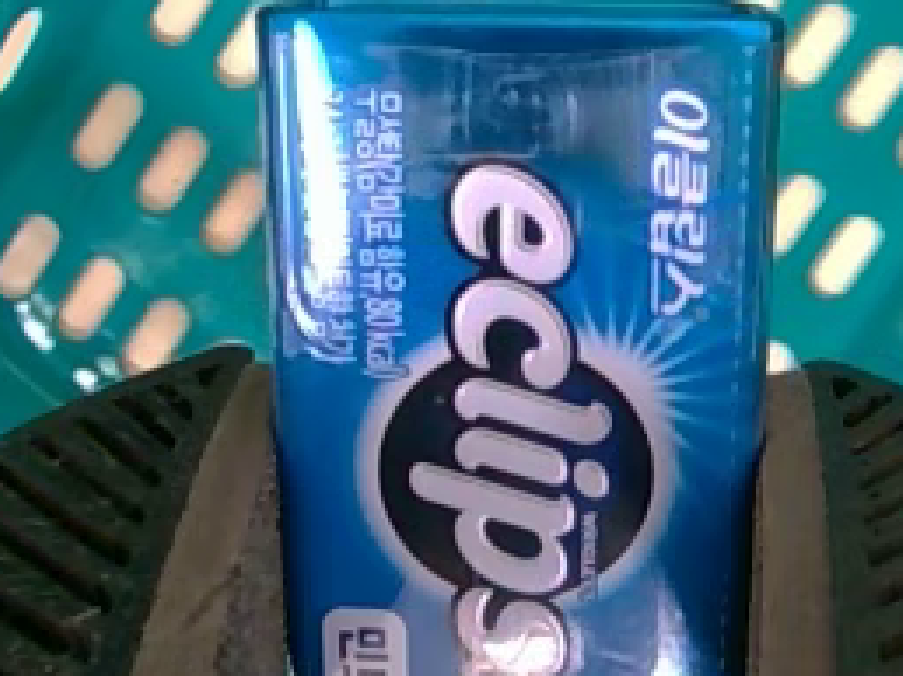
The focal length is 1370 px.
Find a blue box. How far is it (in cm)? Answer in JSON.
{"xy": [523, 190], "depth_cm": 10.4}
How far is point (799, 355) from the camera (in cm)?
33.9
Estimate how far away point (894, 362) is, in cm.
32.5
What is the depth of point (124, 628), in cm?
8.7
